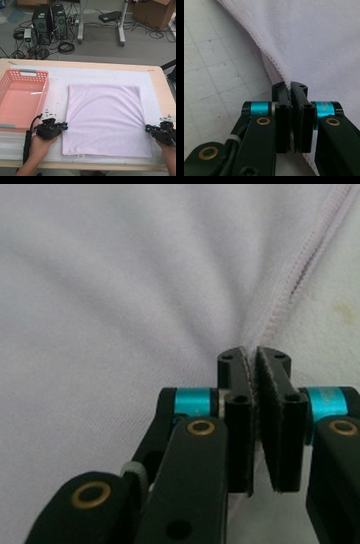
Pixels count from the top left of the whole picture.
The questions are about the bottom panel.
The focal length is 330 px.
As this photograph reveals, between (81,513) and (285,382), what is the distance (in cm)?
5.4

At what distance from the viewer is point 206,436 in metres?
0.067

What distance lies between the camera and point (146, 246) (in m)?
0.168

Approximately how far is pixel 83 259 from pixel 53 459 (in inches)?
3.97

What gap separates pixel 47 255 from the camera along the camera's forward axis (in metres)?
0.182

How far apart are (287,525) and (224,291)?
95mm

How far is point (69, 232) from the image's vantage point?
187 millimetres

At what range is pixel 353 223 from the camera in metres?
0.143

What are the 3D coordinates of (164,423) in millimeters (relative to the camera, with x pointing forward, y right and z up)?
(80, -4, -14)

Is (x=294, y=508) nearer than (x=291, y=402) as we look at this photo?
No

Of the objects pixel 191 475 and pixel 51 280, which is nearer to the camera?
pixel 191 475

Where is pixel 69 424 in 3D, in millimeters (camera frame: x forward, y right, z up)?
(132, -42, -24)

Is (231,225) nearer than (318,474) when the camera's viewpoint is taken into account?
No

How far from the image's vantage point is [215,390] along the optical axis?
8.5 centimetres

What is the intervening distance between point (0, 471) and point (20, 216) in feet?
0.496

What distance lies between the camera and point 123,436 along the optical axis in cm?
12.4

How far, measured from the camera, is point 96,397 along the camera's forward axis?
13.4cm
